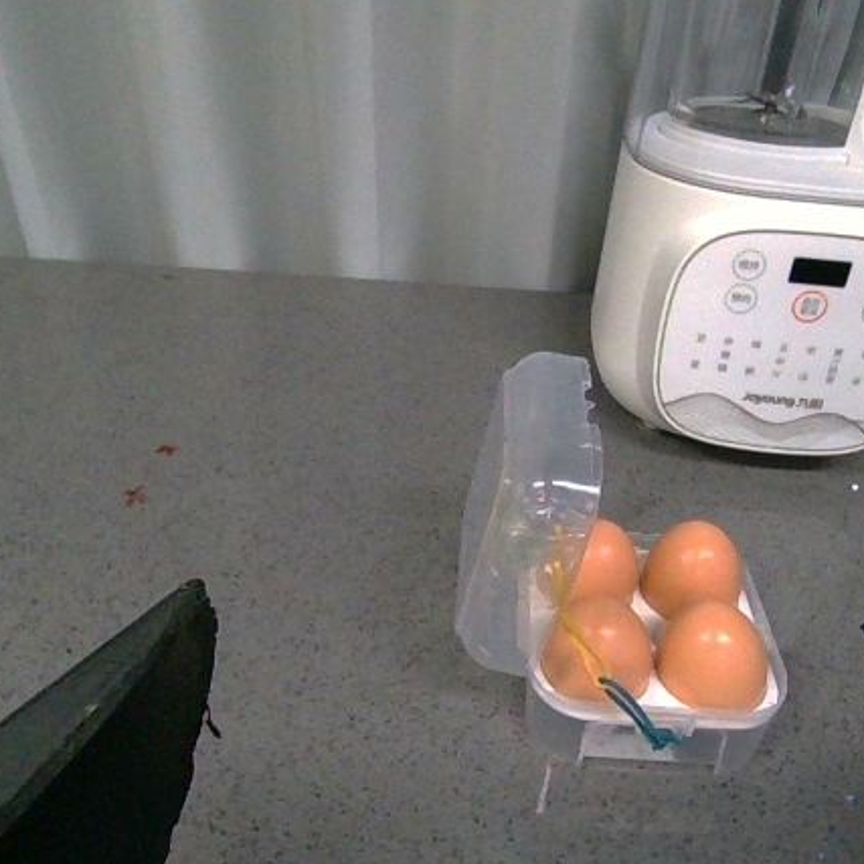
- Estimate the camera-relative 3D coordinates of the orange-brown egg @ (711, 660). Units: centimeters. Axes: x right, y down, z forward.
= (8.6, 7.9, 28.8)
